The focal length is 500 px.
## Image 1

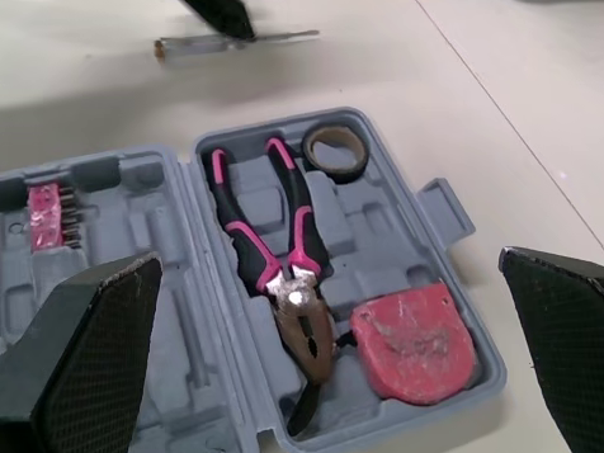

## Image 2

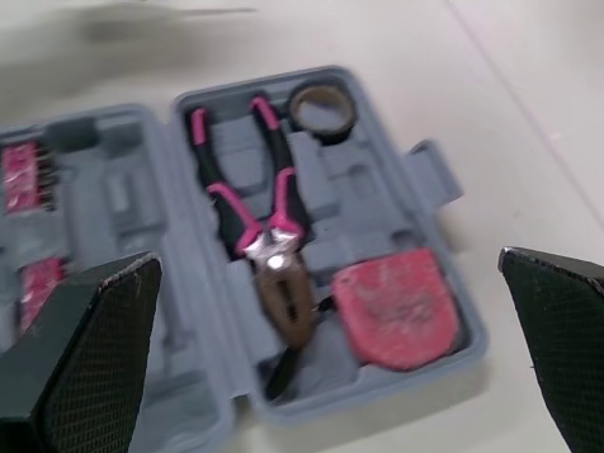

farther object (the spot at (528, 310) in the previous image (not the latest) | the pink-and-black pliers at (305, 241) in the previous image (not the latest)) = pink-and-black pliers at (305, 241) in the previous image (not the latest)
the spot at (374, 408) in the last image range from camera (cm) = 23.7
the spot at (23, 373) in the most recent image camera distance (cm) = 5.9
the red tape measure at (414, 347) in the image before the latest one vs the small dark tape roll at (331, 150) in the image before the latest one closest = red tape measure
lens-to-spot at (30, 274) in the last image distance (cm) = 23.8
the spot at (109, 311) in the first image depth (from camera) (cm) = 7.4
